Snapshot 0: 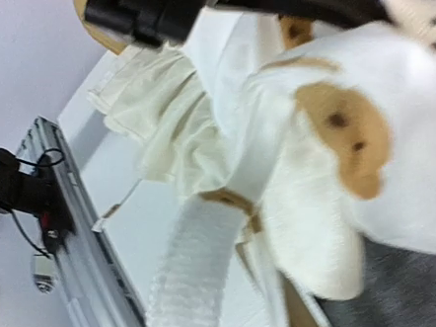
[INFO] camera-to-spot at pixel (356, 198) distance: 0.091 metres
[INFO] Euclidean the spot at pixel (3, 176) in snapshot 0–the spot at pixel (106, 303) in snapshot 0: 0.241 metres
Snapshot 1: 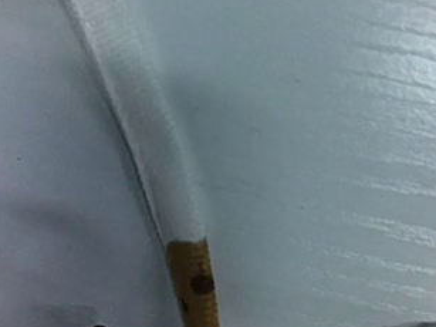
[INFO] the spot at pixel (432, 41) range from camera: 0.091 metres
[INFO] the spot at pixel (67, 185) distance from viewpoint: 0.111 metres
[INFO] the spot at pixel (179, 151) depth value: 0.105 metres
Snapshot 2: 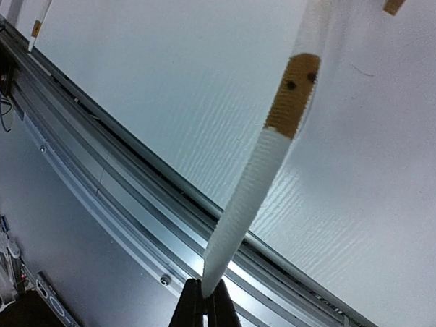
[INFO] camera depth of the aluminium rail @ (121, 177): 0.236 metres
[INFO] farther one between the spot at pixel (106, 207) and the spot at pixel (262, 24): The spot at pixel (106, 207)
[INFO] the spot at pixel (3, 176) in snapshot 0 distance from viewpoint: 0.434 metres
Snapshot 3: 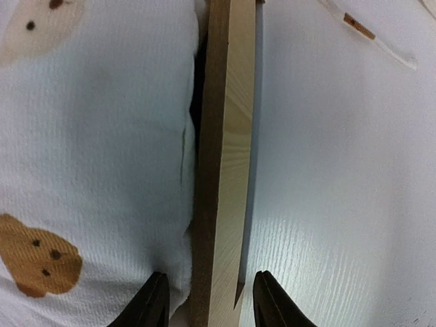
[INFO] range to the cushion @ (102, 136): 0.080 metres
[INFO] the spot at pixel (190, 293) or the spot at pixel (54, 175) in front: The spot at pixel (54, 175)
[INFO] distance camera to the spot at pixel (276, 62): 0.187 metres
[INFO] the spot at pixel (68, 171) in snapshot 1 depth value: 0.111 metres
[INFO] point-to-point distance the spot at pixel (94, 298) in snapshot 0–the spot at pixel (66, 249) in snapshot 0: 0.104 metres
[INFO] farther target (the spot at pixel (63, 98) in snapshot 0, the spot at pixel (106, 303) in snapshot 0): The spot at pixel (63, 98) in snapshot 0
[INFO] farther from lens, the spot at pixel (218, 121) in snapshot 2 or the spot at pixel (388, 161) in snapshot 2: The spot at pixel (218, 121) in snapshot 2
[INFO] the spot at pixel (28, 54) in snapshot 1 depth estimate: 0.111 metres
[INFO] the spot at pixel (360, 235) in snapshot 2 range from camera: 0.162 metres
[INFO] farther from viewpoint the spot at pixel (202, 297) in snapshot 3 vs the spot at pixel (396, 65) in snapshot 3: The spot at pixel (396, 65) in snapshot 3
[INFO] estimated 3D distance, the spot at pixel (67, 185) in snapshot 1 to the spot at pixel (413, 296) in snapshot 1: 0.083 metres
